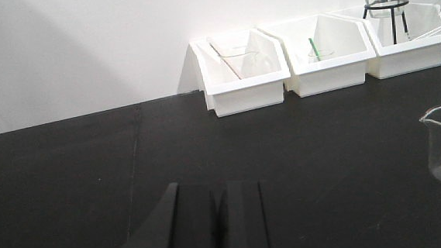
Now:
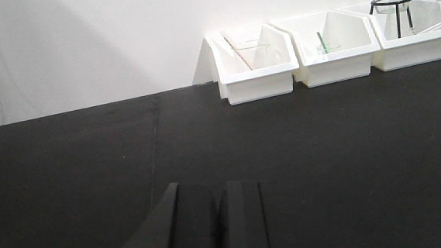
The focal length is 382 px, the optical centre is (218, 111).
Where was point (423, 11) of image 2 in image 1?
[419, 15]
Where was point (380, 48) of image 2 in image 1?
[376, 55]
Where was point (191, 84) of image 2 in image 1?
[175, 92]
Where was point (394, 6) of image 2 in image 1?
[388, 10]
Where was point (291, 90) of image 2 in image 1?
[281, 100]
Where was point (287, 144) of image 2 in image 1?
[280, 163]
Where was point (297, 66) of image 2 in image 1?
[288, 75]
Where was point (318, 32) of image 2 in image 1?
[309, 38]
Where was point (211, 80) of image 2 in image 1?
[197, 89]
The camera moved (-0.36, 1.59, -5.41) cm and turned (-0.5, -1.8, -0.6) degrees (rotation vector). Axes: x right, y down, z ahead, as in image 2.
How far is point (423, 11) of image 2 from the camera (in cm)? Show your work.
Match in image 1: (419, 15)
Lens distortion: small
Corrected for the turn = (419, 15) rotated by (0.5, 1.8, 0.6) degrees = (436, 12)
Parallax in x = 436 - 423 = 13 px
Pixels from centre = 436 - 218 = 218 px
Depth = (focal length * move right - pixels from centre * move ahead) / parallax = (382 * (-0.36) - 218 * (-5.41)) / 13 = (-137.52 - (-1179.38)) / 13 = 1041.86 / 13 = 80.1 cm
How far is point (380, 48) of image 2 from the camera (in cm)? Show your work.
Match in image 1: (376, 55)
Lens distortion: small
Corrected for the turn = (376, 55) rotated by (0.5, 1.8, 0.6) degrees = (391, 53)
Parallax in x = 391 - 380 = 11 px
Pixels from centre = 391 - 218 = 173 px
Depth = (focal length * move right - pixels from centre * move ahead) / parallax = (382 * (-0.36) - 173 * (-5.41)) / 11 = (-137.52 - (-935.93)) / 11 = 798.41 / 11 = 72.6 cm
